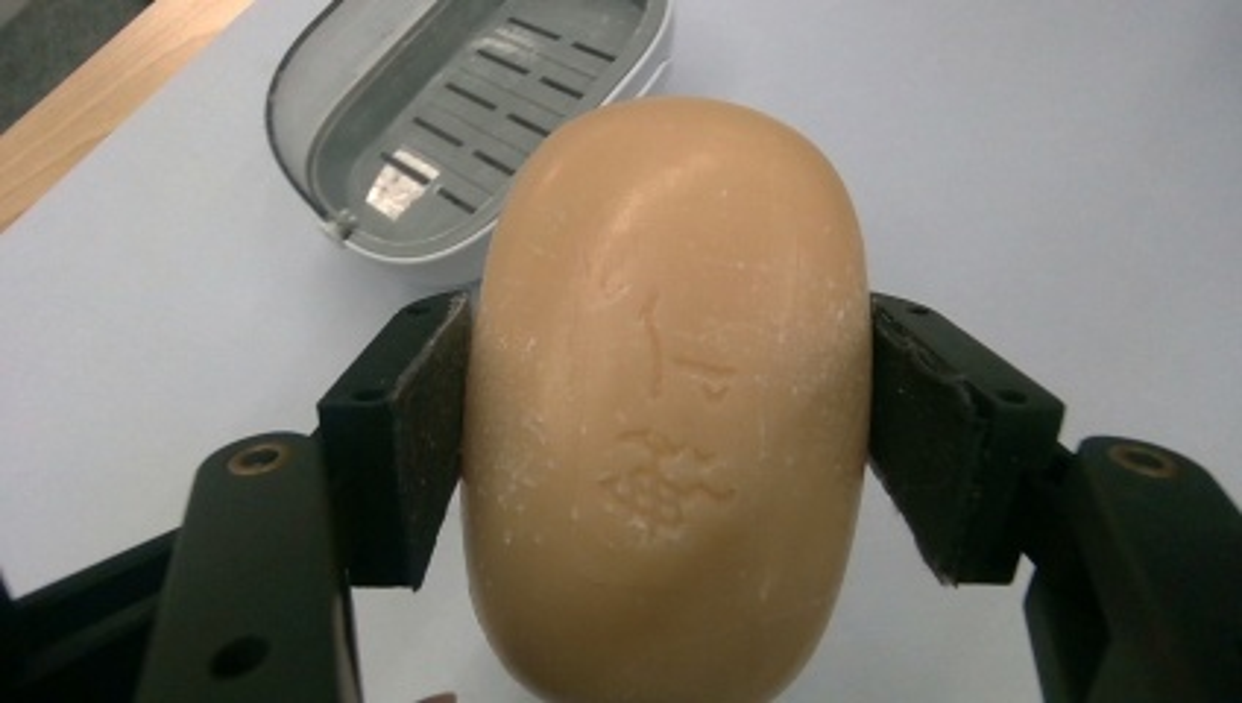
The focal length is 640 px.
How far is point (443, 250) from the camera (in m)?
0.171
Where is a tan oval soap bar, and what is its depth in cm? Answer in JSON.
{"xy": [669, 385], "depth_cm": 7.7}
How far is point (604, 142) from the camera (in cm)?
8.9
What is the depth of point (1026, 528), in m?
0.075
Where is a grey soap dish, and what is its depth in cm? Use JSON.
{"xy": [426, 89], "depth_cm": 21.5}
